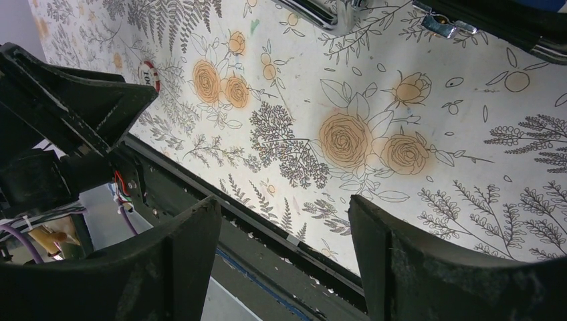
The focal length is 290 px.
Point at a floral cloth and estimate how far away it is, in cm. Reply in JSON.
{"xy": [400, 116], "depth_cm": 17.1}
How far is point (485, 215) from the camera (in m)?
0.161
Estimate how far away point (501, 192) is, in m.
0.152
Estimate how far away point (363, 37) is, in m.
0.169
